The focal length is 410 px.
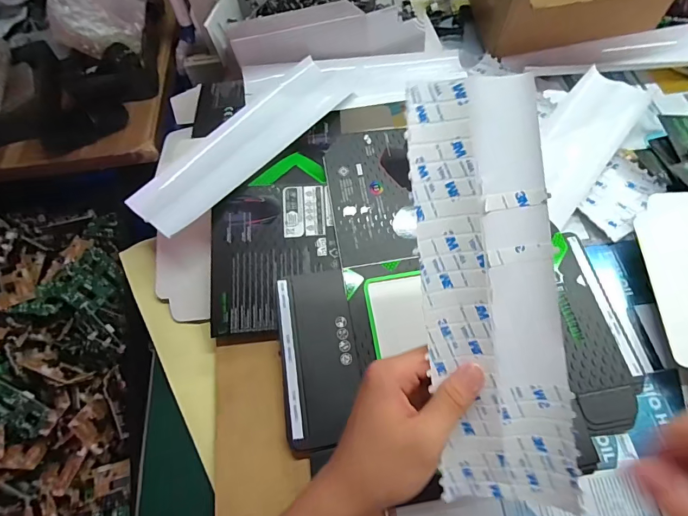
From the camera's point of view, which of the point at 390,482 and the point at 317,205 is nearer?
the point at 390,482

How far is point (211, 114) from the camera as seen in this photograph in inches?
20.32

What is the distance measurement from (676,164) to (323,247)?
15.80 inches

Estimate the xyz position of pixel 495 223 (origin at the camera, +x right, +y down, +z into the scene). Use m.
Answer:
(0.098, -0.022, 0.259)

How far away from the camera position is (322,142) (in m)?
0.479

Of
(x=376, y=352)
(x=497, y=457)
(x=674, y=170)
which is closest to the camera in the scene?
(x=497, y=457)

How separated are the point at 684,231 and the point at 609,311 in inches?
4.59

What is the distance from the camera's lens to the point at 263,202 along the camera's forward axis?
0.430 meters

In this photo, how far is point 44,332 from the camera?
1.843 ft

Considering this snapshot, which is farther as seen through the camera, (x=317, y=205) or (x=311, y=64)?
(x=311, y=64)

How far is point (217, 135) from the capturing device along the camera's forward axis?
1.526 ft

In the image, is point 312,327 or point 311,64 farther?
point 311,64

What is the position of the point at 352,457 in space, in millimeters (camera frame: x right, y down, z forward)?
(6, 129, 268)

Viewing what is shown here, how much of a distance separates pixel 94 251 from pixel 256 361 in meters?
0.335

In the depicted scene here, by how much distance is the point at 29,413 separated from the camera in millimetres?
488

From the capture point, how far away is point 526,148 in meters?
0.253

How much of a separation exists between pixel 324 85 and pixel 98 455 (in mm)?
513

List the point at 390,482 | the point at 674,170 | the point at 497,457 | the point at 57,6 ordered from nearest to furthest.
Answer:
the point at 390,482
the point at 497,457
the point at 674,170
the point at 57,6

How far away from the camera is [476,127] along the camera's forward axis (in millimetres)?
248

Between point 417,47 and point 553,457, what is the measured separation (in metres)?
0.506

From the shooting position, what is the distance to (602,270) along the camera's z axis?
422 millimetres

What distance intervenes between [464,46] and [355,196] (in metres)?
0.346

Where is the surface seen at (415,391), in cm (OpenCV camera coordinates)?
(4.8, 9.0, 27.6)
